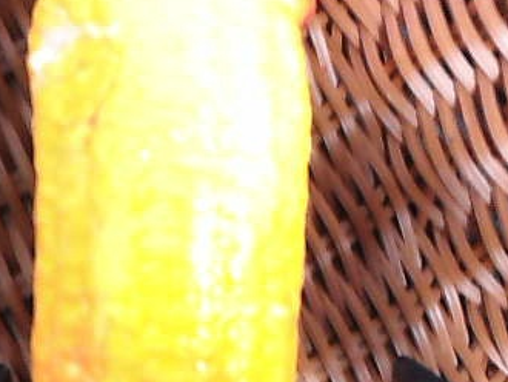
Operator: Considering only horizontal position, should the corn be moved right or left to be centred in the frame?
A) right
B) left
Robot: A) right
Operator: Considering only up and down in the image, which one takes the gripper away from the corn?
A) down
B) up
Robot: A) down
